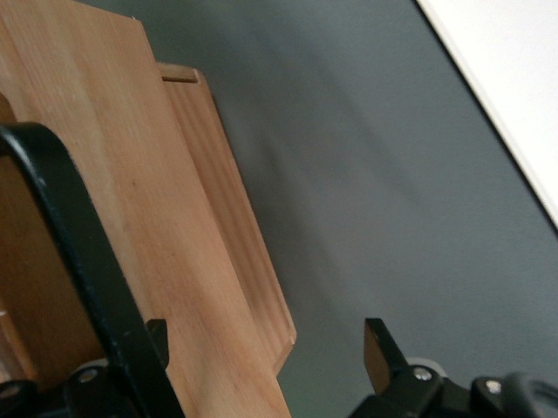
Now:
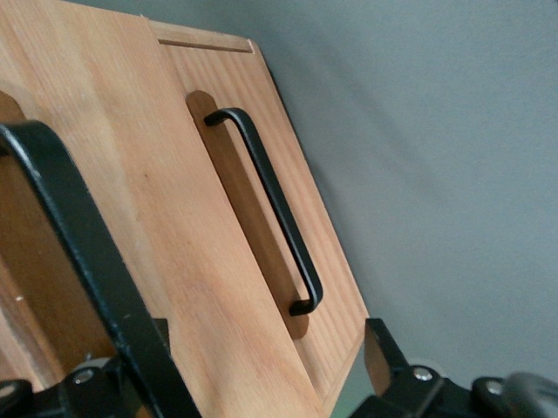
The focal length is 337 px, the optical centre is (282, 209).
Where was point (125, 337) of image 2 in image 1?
moved
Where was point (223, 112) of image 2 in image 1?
moved
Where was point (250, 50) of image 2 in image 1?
[195, 80]
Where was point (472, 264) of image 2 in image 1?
[384, 290]
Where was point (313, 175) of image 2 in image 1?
[250, 199]
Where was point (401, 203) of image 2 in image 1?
[326, 231]
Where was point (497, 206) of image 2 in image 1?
[405, 240]
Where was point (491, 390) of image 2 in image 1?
on the gripper
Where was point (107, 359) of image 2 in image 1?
on the gripper
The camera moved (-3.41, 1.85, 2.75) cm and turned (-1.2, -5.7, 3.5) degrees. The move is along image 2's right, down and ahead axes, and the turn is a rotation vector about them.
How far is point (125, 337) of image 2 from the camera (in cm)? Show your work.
Same point in image 1: it moved, so can't triangulate
Depth ≈ 10.1 cm
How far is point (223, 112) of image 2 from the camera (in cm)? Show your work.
Same point in image 1: it moved, so can't triangulate
Depth ≈ 22.8 cm
